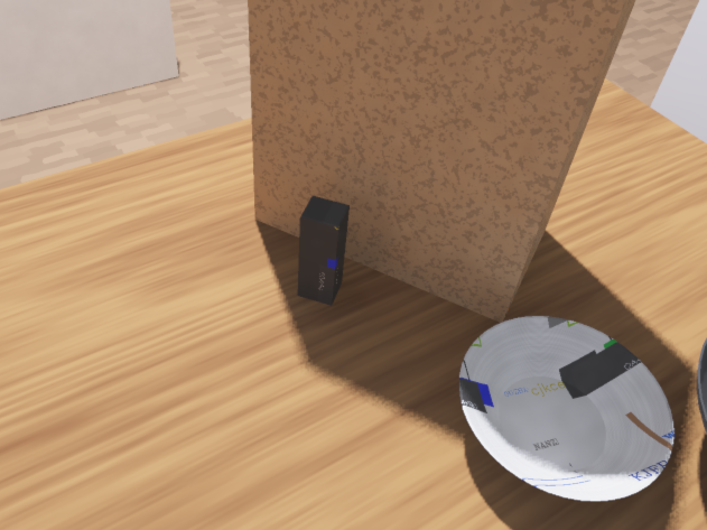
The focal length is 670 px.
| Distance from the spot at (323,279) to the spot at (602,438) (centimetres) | 16.9cm |
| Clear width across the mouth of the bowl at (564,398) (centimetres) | 10.2cm |
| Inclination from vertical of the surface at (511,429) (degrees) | 89° |
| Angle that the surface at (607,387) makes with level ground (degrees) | 42° |
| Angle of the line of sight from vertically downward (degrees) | 44° |
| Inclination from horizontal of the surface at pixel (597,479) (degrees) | 42° |
